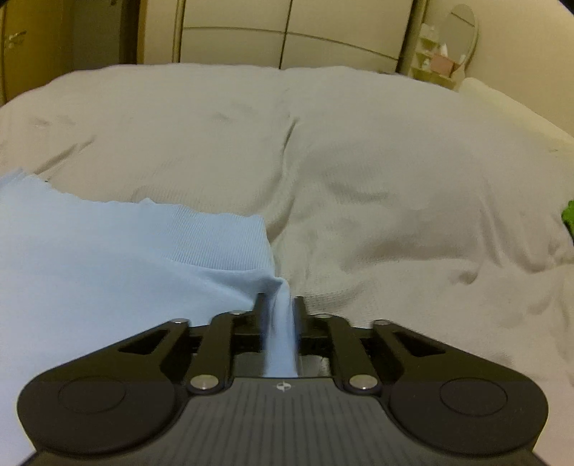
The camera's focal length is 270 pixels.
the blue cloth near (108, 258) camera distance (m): 0.15
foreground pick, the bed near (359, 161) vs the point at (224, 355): point at (224, 355)
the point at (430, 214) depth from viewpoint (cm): 22
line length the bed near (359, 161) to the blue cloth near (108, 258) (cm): 25
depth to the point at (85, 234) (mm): 163
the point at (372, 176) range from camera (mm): 249
